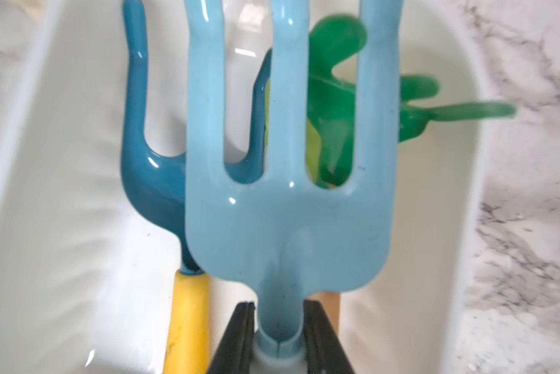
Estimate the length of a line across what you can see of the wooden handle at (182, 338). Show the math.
Real span ≈ 1.8 cm
Edge pixels: (168, 337), (208, 342)
Apparent span = √((208 - 168)² + (342 - 337)²) = 40 px
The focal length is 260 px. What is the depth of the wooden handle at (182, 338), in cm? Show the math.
Depth = focal length · real span / apparent span = 260 · 1.8 / 40 = 11.7 cm
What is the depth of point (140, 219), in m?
0.144
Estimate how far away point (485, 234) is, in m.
0.165
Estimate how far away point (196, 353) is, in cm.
11.4
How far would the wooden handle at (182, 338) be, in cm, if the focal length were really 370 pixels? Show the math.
Depth = focal length · real span / apparent span = 370 · 1.8 / 40 = 16.6 cm
